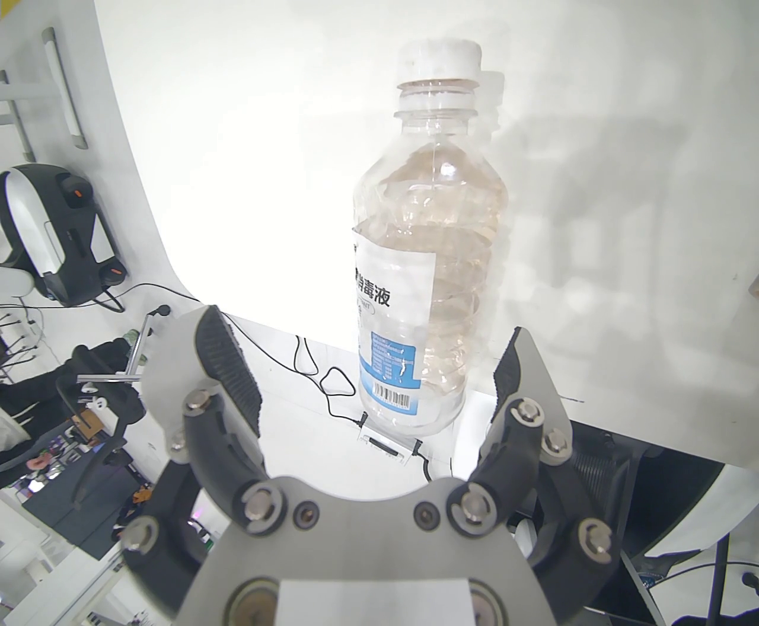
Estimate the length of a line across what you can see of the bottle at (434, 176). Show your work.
Actual size ≈ 16.4 cm
Endpoints: (381, 425), (464, 40)
Size in pixels = √((464 - 381)² + (425 - 40)²) = 394 px
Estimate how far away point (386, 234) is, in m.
0.103
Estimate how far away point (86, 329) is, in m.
2.119
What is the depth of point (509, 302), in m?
0.163
